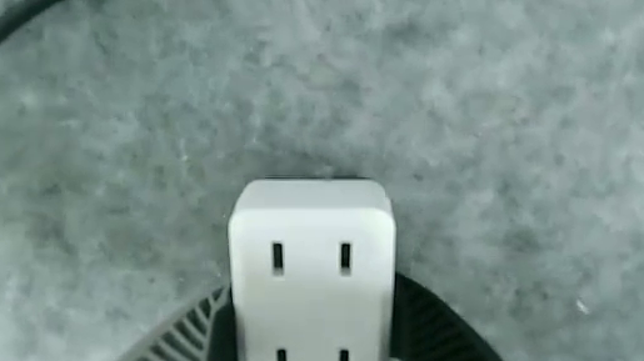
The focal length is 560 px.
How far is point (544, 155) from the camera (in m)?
0.11
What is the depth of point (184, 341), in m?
0.10
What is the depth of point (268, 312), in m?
0.11
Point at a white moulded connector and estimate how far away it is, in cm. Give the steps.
Location: (313, 241)
Endpoints: (236, 311), (390, 311)
Size in pixels = 390 - 236 = 154 px
Real size ≈ 2.9 cm
Distance from the camera = focal length * real size / size in pixels = 560 * 2.9 / 154 = 10.5 cm
